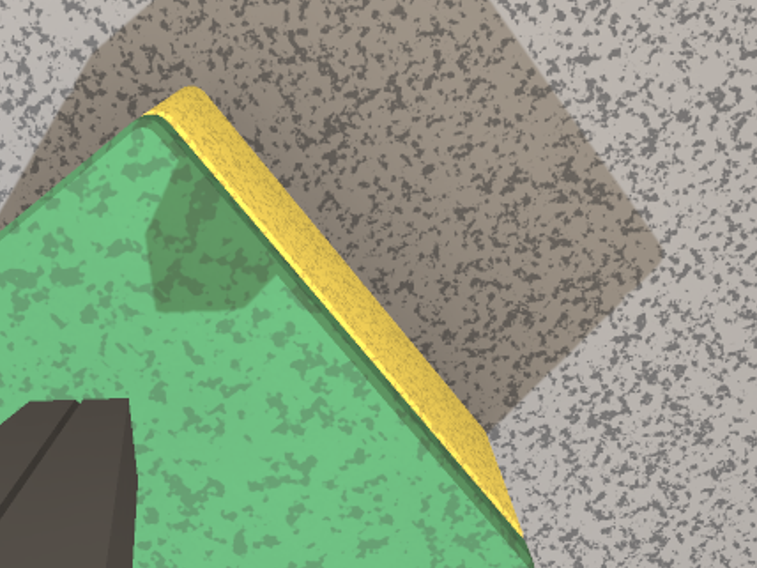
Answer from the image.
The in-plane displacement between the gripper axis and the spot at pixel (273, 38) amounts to 0.8 in to the right and 1.9 in up.
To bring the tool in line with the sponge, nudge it right.
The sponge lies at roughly 4.2 in from the camera.
